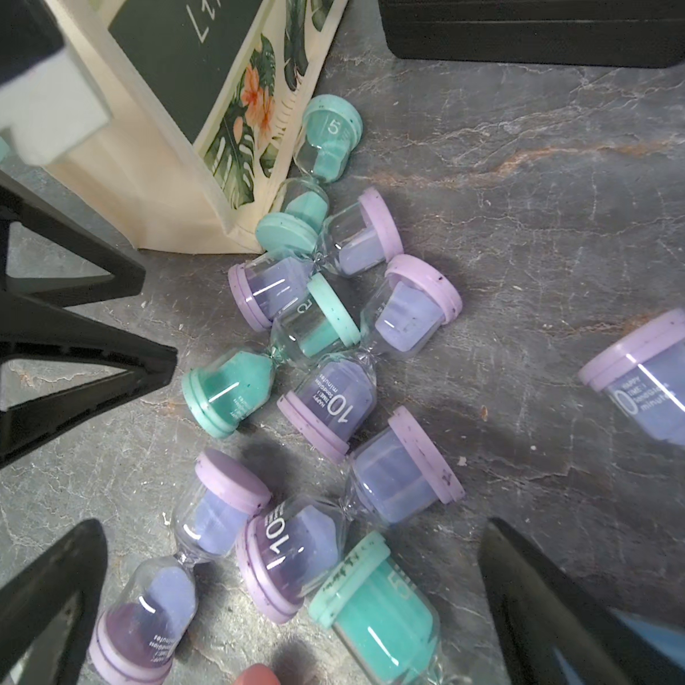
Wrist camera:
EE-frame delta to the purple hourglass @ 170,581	64 millimeters left, then 105 millimeters down, then 58 millimeters forward.
